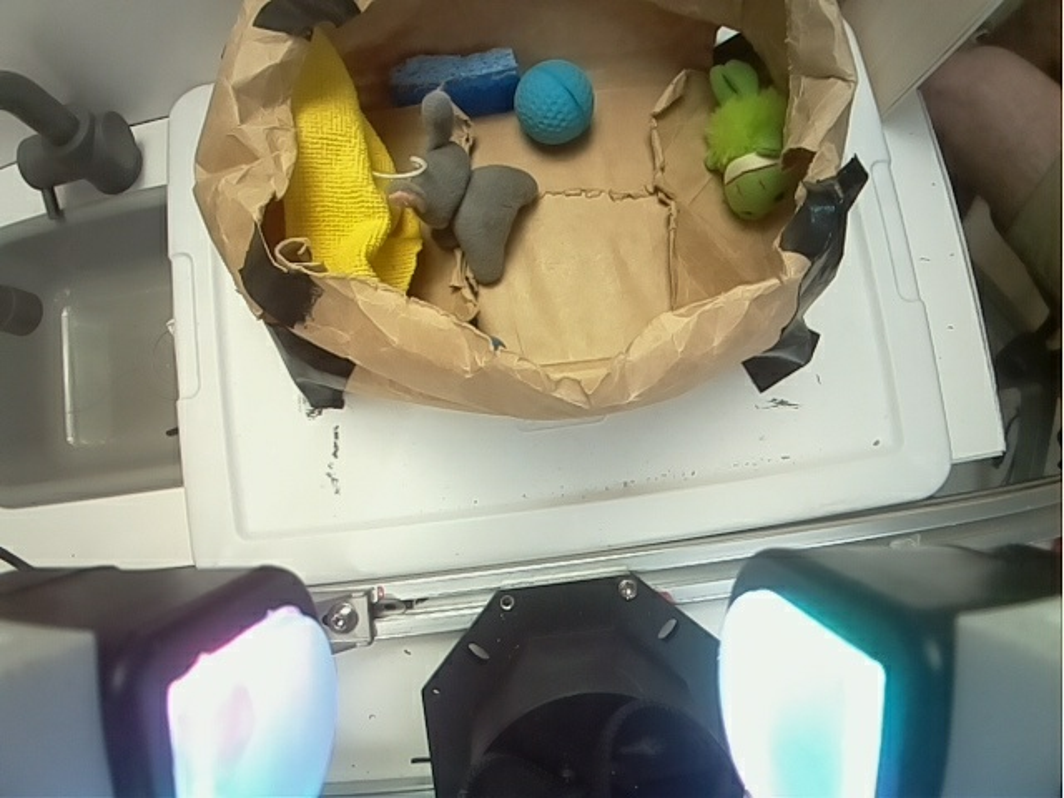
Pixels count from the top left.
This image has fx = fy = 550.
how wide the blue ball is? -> 4.0 cm.
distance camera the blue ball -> 26.8 cm.
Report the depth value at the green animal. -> 26.6 cm.
